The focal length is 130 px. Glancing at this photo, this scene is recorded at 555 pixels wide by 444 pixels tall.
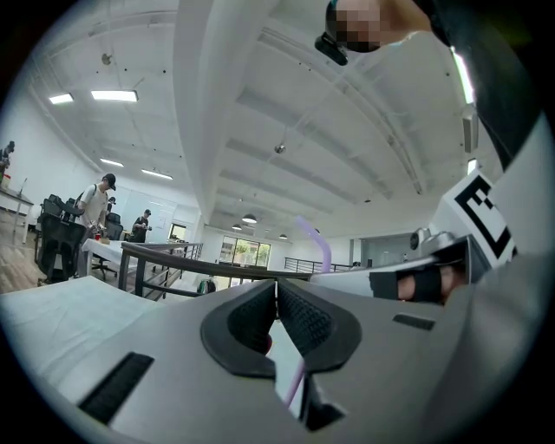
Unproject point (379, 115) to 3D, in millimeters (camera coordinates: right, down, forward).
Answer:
(1596, -1600, 1376)

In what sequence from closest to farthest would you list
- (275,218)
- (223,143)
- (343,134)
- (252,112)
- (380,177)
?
(252,112), (343,134), (223,143), (380,177), (275,218)

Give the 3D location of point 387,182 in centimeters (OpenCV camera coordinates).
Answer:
(351.7, -116.7, 332.3)

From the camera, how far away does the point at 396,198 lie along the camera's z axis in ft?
12.559

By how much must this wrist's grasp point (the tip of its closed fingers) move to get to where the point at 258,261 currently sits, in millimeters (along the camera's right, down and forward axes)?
(-771, 1852, 5628)

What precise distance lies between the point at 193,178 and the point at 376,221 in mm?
5805

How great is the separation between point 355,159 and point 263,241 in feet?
15.827

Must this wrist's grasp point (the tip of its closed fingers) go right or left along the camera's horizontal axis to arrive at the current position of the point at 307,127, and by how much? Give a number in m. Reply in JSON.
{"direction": "right", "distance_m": 0.625}

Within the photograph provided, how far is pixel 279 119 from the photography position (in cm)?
203.0

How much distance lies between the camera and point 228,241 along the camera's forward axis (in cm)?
561.1

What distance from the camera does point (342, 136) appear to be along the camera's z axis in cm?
228.3

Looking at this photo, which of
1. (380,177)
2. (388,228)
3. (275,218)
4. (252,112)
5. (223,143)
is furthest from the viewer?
(275,218)

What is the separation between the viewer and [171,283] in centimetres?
181.6

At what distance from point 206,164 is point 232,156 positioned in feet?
5.313

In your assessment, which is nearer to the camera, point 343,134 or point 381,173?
point 343,134

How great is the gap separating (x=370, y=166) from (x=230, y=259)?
239.04 inches

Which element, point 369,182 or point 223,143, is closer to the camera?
point 223,143

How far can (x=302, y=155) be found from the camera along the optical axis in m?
3.165

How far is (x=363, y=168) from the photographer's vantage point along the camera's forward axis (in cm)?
304.5

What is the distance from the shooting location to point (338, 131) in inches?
86.20

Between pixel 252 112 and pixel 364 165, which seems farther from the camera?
pixel 364 165

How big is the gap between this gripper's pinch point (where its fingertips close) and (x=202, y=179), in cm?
247.4

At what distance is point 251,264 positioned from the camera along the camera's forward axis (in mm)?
5594

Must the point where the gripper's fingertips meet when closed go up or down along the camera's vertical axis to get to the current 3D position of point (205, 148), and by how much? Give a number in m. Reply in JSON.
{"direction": "up", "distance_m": 1.043}

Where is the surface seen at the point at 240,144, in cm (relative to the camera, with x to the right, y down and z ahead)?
(-89.1, -191.2, 300.9)

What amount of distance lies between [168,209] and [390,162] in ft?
22.953

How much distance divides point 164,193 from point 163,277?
3991 mm
